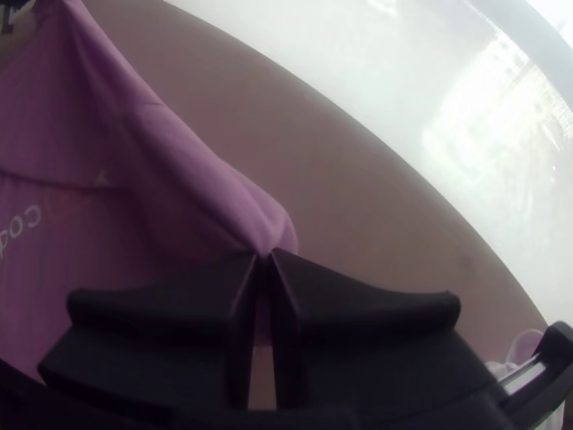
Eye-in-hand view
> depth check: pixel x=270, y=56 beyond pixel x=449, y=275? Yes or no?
Yes
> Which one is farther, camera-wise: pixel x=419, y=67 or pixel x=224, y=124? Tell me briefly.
It would be pixel x=419, y=67.
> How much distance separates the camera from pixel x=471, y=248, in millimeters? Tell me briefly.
Close to 231 millimeters.
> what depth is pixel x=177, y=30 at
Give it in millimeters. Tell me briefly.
Maybe 262 millimeters.
